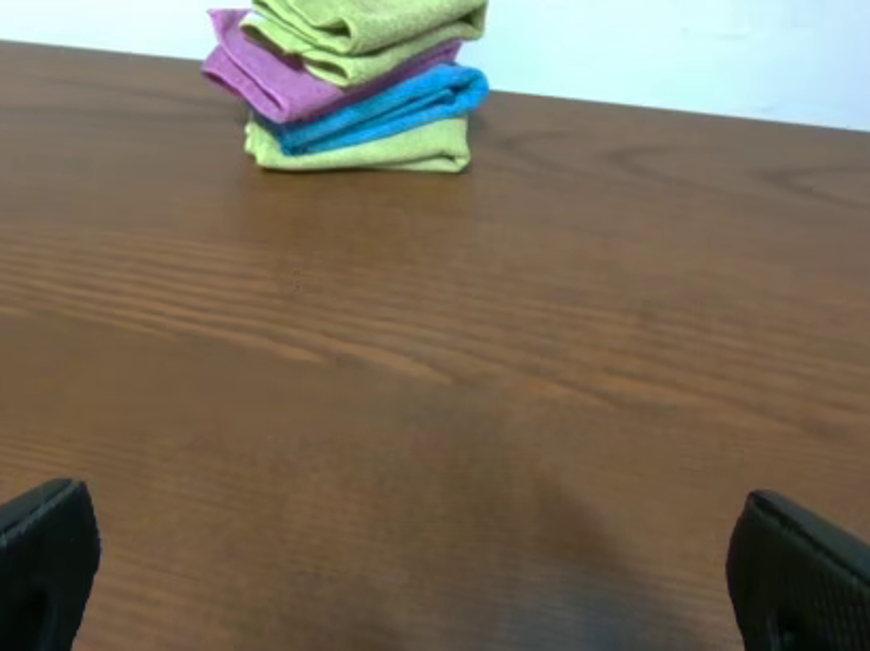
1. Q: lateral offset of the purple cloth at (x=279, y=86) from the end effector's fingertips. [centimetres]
Left: 8.3 cm.
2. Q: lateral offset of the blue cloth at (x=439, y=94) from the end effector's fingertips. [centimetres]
Right: 2.0 cm.
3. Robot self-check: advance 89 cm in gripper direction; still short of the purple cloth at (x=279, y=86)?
No.
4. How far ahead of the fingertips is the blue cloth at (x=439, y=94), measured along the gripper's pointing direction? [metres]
Approx. 0.416 m.
